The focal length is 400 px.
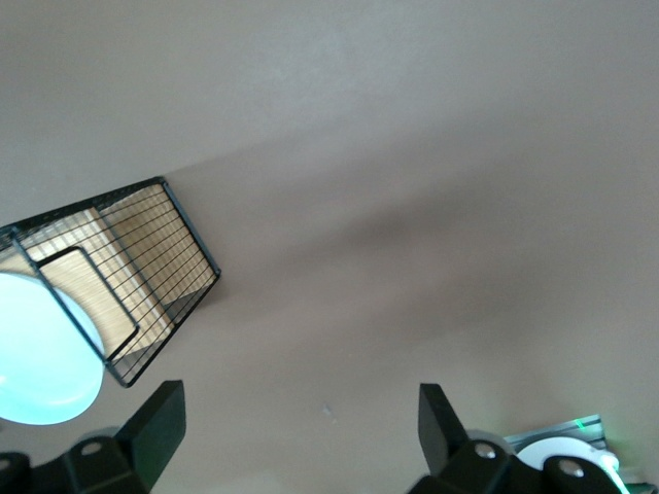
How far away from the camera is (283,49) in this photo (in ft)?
1.519

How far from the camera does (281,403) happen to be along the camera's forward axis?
2.096 ft

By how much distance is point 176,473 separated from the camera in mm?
705

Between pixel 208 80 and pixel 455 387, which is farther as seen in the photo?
pixel 455 387

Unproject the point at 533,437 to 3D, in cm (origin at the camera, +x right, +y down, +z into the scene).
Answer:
(32.0, 30.0, 62.5)

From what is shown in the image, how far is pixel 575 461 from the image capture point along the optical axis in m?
0.097

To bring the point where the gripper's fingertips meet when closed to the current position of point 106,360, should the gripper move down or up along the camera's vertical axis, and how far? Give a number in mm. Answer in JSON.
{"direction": "down", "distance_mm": 47}

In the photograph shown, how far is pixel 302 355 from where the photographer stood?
1.986ft

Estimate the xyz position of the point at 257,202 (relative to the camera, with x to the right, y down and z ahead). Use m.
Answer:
(-0.098, -0.061, 0.528)

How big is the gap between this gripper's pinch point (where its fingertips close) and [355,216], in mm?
379

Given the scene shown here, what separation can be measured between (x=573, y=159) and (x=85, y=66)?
60.6cm

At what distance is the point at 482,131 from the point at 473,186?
68 millimetres

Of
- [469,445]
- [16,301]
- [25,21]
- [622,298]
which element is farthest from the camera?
[622,298]

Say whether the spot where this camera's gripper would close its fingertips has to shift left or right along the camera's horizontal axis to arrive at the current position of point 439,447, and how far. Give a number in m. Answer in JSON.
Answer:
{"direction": "right", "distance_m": 0.043}

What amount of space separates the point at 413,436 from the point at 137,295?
48.5 cm

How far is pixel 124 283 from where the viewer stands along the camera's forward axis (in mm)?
401

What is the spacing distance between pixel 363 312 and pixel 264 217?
0.640ft

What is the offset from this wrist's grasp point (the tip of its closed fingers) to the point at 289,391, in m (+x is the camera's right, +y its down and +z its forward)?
(-0.056, 0.167, 0.465)

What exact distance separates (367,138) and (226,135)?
0.177 metres

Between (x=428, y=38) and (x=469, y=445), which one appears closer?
(x=469, y=445)

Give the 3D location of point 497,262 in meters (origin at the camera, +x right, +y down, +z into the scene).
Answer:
(0.224, 0.019, 0.537)

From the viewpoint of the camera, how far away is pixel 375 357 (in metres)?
0.599

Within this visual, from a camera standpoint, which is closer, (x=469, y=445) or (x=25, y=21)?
(x=469, y=445)

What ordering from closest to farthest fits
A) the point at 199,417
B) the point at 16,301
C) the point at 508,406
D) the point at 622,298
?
the point at 16,301 < the point at 622,298 < the point at 508,406 < the point at 199,417

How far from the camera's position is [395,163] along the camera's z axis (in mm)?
499

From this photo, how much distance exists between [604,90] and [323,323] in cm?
45.8

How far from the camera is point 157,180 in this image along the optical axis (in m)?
0.506
